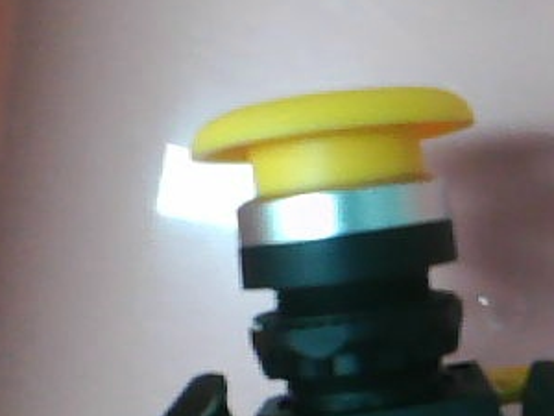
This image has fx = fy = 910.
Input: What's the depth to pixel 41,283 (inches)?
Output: 7.8 inches or so.
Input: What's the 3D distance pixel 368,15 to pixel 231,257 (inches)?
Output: Around 2.2 inches.
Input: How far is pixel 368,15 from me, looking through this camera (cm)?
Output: Somewhere near 18.4 centimeters.
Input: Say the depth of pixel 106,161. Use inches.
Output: That's 7.7 inches.
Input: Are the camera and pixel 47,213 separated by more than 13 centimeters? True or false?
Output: true
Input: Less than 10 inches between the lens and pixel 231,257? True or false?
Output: true
